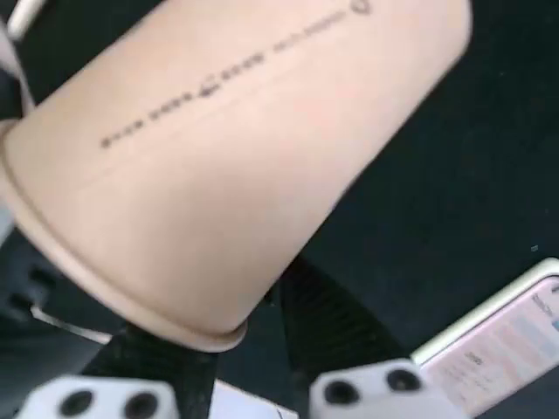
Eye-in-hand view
distance from camera to point (534,123)? Answer: 151 millimetres.
I'd like the distance from the camera to point (485,317). Answer: 194 millimetres.
What is the distance between the camera and point (134,394)? Answer: 75 millimetres.
Between point (510,34) and point (460,291), which is nearer the lens? Answer: Point (510,34).
How far from the camera would you say point (358,318) is? Answer: 98 millimetres.
